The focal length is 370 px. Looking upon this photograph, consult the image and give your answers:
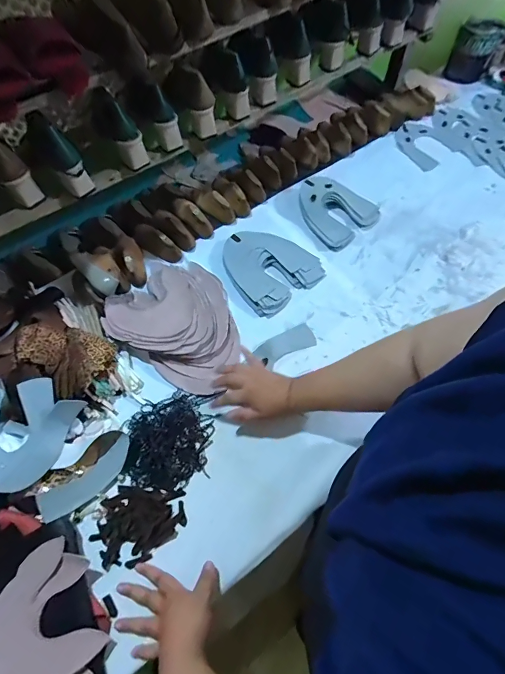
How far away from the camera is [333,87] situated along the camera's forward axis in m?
1.285

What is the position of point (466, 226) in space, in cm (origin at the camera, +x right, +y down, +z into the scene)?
(50.1, -25.8, 87.1)

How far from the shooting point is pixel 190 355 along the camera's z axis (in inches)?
27.66

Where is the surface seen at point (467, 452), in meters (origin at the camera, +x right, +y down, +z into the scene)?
(0.132, 0.070, 0.228)

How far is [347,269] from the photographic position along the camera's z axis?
817 millimetres

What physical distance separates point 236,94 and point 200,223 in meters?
0.306

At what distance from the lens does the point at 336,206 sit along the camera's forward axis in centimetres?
86.6

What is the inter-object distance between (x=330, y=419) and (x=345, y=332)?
0.183 metres

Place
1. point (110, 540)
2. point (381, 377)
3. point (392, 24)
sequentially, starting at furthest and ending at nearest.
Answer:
point (392, 24) > point (110, 540) > point (381, 377)

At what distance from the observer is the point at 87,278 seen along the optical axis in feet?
2.393

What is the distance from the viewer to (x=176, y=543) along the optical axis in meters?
0.570

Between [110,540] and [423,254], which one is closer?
[110,540]

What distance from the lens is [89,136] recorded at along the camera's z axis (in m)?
0.910

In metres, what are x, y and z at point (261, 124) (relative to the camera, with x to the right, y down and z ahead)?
(0.031, -0.703, 1.232)

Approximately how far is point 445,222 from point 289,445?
64.5cm

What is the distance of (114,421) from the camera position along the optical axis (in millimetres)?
671

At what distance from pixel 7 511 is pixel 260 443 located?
0.406 m

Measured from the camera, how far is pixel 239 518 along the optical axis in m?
0.590

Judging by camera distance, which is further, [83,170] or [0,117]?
[83,170]

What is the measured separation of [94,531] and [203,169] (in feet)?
3.281

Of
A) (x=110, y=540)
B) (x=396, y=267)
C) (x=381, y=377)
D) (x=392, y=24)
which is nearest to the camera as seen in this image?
(x=381, y=377)

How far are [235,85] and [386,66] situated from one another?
72.0 centimetres

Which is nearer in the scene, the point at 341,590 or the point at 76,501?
the point at 341,590
